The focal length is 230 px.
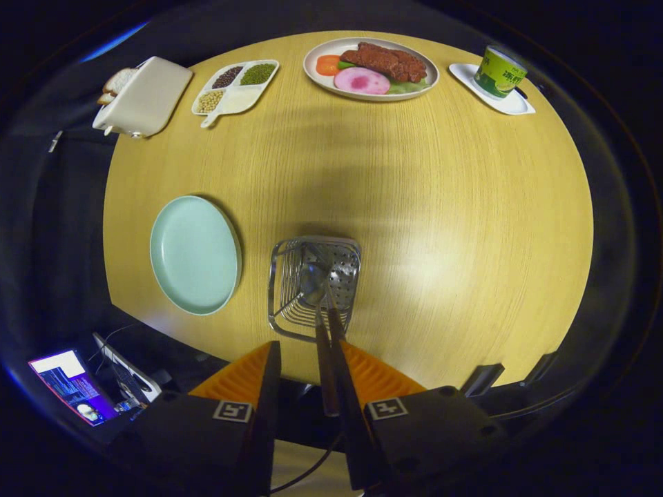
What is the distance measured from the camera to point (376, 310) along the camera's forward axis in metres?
0.270

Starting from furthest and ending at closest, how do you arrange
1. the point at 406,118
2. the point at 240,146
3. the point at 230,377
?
1. the point at 240,146
2. the point at 406,118
3. the point at 230,377

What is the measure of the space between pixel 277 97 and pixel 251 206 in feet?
0.703

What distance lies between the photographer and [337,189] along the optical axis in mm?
272

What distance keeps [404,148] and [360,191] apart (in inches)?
3.59

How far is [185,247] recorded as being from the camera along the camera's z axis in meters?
0.316

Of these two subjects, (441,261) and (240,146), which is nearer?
(441,261)

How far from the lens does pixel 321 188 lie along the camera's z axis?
27.5cm

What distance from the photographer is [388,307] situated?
26.7 centimetres

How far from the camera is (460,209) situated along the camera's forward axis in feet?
0.811

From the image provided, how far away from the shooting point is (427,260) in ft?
0.844

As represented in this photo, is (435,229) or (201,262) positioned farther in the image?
(201,262)

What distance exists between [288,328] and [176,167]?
0.376 metres

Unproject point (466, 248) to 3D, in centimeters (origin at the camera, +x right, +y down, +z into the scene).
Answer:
(17.0, -0.1, 24.8)

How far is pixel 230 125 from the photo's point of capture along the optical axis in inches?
11.53

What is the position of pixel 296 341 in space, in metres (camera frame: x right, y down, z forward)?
(-0.047, 0.152, 0.295)

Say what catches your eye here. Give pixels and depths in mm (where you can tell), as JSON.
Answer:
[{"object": "toaster", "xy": [144, 96]}, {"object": "green cup", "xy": [499, 70]}, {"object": "dark utensil handle", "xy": [327, 365]}, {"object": "pale green plate", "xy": [194, 254], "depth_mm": 314}, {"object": "meal plate", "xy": [371, 70]}, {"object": "divided dish", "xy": [235, 86]}]

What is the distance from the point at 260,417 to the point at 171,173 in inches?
17.42
